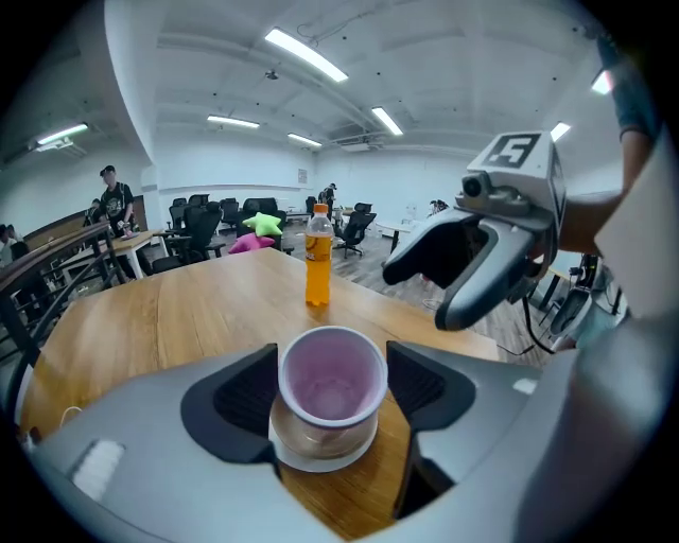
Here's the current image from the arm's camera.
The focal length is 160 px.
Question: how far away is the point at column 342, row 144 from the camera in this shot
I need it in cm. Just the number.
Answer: 430.9

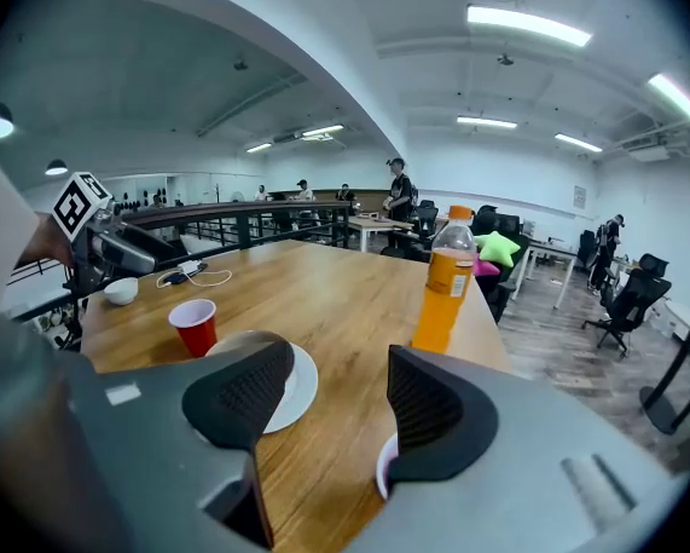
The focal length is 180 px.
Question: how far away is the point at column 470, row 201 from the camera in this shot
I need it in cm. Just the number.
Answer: 398.0

